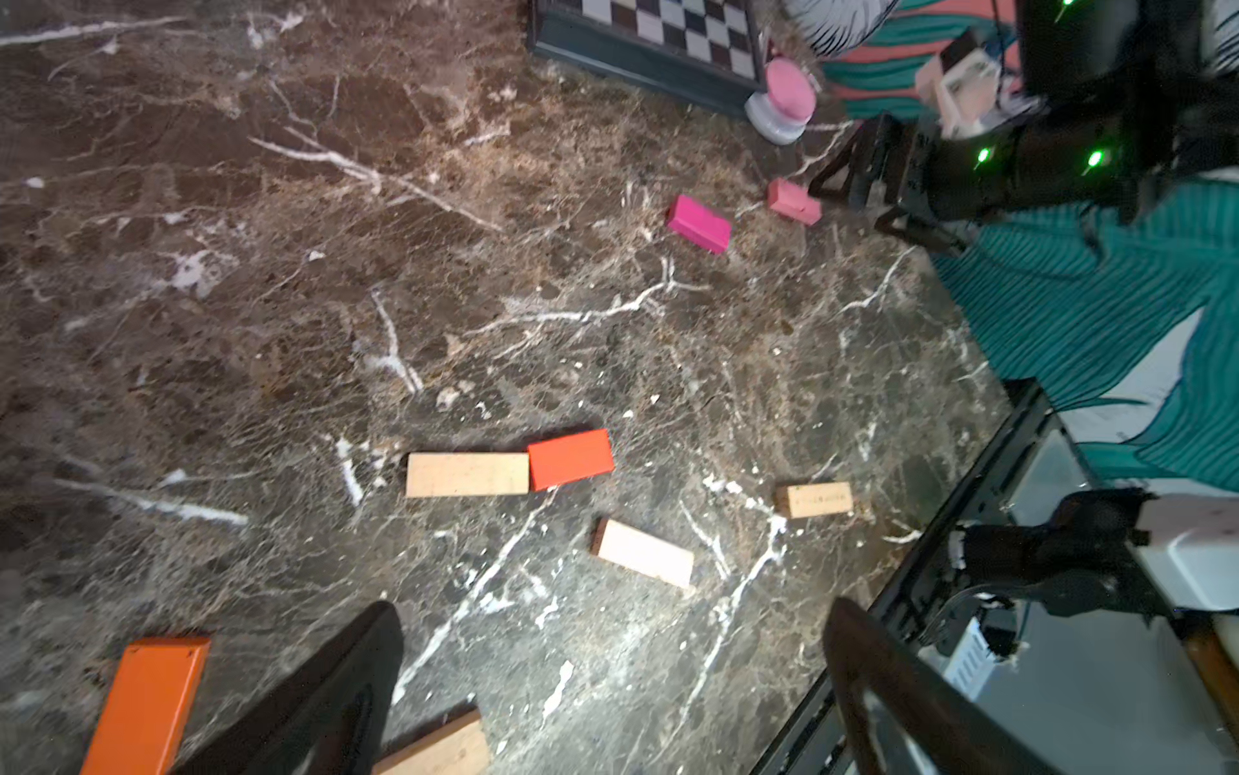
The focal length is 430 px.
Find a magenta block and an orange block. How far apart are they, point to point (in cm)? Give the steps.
Magenta block: pixel (707, 230), depth ≈ 41.1 cm
Orange block: pixel (135, 741), depth ≈ 19.7 cm
Offset in the image plane ≈ 42.0 cm
Depth offset = 41.1 - 19.7 = 21.4 cm
Total distance = √(offset in the image plane² + depth offset²) = √(42.0² + 21.4²) = 47.1 cm
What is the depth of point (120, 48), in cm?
27.3
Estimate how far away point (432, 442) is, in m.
0.289
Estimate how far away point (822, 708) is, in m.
0.355
